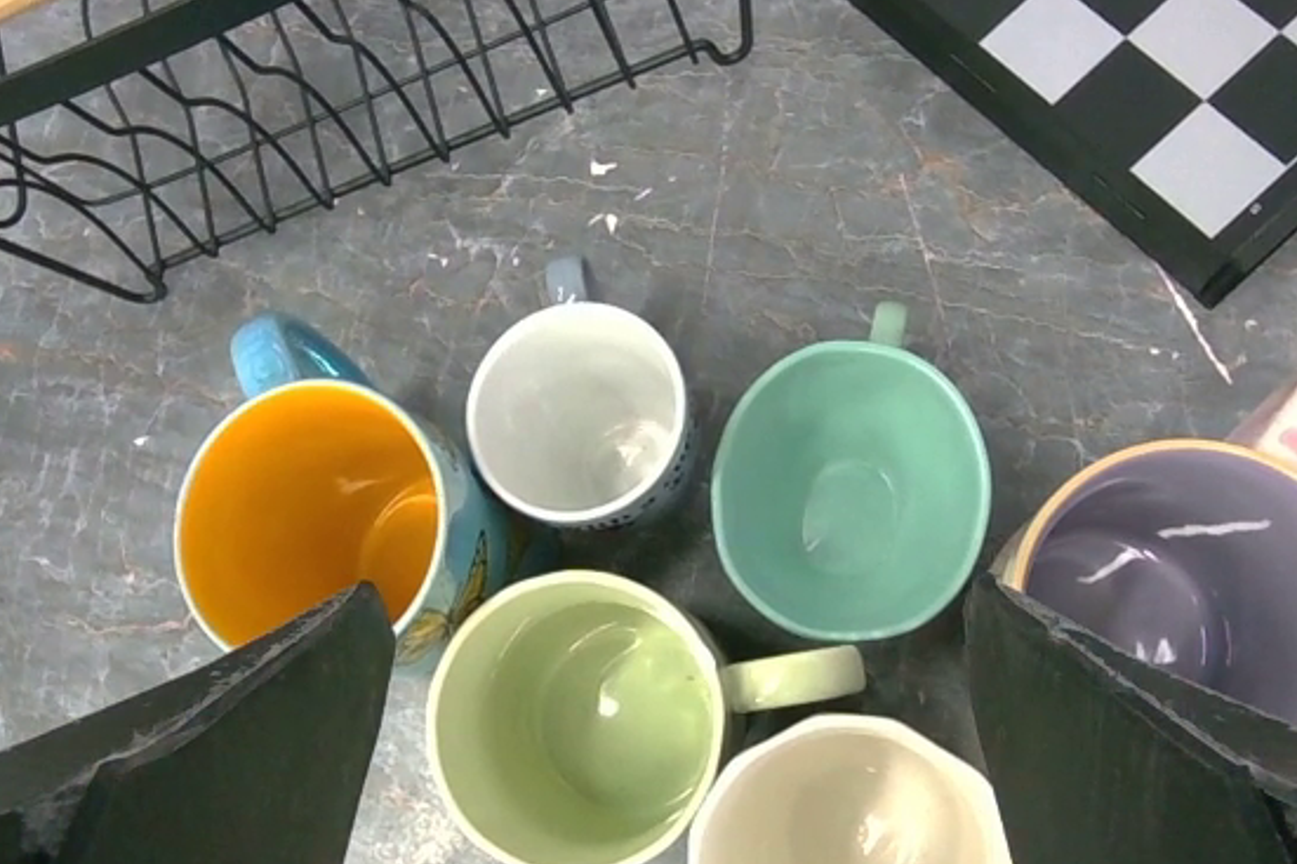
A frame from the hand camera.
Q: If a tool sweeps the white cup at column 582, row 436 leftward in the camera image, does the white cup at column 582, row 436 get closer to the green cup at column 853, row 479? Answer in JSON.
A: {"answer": "no"}
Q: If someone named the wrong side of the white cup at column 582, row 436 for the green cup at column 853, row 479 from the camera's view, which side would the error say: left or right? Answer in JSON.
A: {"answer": "left"}
